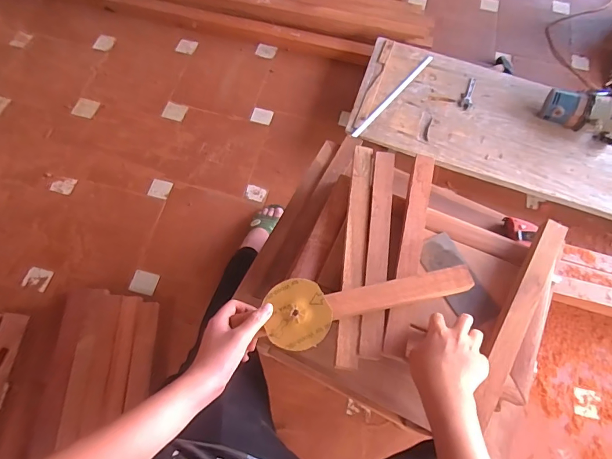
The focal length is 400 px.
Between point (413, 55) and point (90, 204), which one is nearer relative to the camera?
point (90, 204)

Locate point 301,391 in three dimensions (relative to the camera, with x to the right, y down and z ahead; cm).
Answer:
(-1.2, 43.1, 105.1)

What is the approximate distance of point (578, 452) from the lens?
1.023 meters

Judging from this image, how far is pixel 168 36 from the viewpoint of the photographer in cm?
159.0

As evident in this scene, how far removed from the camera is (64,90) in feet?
4.844

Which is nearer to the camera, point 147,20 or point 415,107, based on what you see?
point 415,107

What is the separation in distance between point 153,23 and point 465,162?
1329 mm

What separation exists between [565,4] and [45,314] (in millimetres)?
2364

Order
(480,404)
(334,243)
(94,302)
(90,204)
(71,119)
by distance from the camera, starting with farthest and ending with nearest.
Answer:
(71,119) > (90,204) > (94,302) > (334,243) > (480,404)

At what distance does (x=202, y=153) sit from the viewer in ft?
4.440

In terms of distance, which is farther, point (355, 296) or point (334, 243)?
point (334, 243)

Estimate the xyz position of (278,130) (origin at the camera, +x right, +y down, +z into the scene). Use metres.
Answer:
(-0.099, -0.355, 1.417)

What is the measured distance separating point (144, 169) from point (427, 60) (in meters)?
1.056

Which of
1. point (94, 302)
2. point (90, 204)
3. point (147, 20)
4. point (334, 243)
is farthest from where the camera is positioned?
point (147, 20)

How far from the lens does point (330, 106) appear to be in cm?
145.1

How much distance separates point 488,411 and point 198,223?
93.6 centimetres

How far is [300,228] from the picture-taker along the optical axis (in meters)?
0.697

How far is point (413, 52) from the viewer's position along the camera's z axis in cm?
141.4

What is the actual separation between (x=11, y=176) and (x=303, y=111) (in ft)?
3.292

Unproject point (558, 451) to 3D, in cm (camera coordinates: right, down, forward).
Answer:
(65.5, 57.3, 102.3)

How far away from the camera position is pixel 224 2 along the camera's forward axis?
1.580 meters

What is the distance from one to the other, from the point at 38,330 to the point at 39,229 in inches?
12.36

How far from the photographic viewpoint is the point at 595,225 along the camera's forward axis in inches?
50.35
